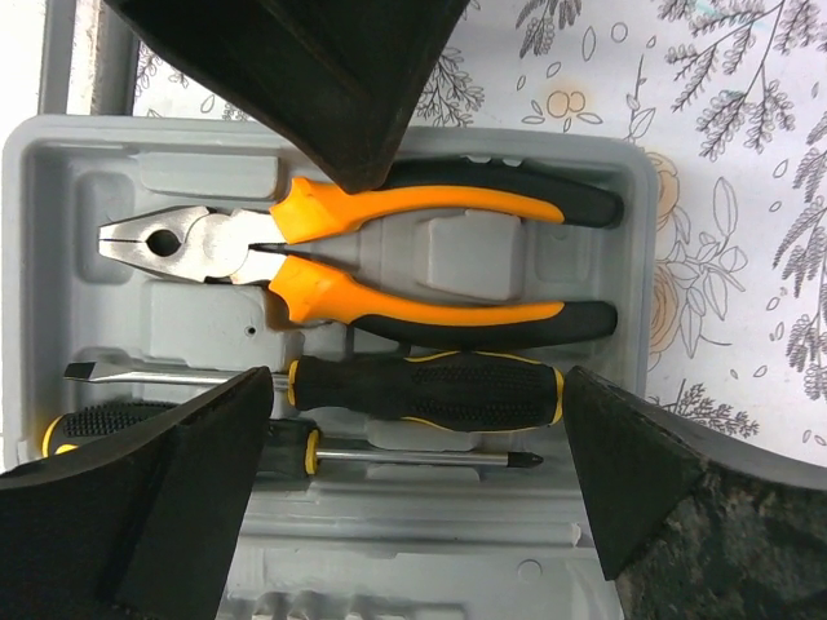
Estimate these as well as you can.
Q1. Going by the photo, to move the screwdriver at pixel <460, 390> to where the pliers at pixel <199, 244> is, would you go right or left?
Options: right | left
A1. left

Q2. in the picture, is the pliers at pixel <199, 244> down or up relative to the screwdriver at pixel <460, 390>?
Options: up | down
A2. up

